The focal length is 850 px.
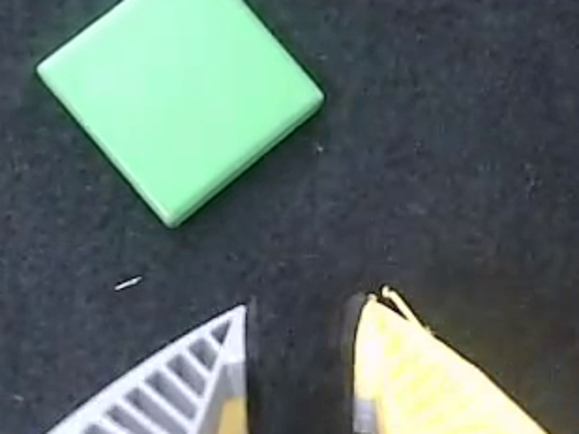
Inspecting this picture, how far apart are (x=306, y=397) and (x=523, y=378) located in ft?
0.123

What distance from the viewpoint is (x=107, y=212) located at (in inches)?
5.68

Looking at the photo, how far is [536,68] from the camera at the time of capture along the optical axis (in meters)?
0.153

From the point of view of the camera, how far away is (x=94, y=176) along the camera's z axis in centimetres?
14.5

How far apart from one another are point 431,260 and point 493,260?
0.011 metres

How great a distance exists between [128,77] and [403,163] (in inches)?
1.94

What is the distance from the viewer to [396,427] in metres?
0.107

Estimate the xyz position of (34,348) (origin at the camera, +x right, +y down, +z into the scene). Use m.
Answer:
(-0.042, 0.022, 0.141)

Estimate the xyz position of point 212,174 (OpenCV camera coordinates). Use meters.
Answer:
(-0.012, -0.007, 0.138)

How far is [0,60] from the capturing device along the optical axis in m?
0.146

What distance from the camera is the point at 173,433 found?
0.103 metres

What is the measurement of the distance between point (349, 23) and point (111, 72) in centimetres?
4.3

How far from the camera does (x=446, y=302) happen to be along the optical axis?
147 millimetres

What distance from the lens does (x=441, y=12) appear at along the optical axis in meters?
0.152

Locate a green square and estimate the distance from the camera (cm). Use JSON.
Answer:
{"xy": [178, 85], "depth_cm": 13.9}
